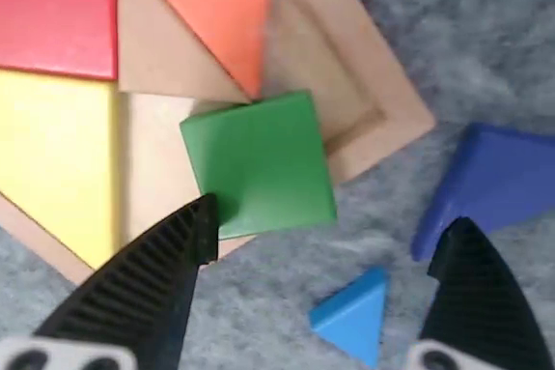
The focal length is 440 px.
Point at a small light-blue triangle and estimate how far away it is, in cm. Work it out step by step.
Pixel: (357, 310)
Opposite edges: (314, 307), (384, 318)
Size in pixels = sqrt((384 - 314)^2 + (318 - 307)^2) = 71 px
Physical size ≈ 2.4 cm
Depth = focal length * physical size / size in pixels = 440 * 2.4 / 71 = 14.9 cm
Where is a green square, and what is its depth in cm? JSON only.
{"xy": [261, 160], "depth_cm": 11.8}
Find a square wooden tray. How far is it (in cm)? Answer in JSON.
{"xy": [367, 54], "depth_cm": 11.0}
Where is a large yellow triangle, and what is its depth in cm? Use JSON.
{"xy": [34, 151], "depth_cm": 12.6}
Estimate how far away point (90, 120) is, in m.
0.12
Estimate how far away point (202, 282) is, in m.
0.16
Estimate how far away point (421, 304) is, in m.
0.16
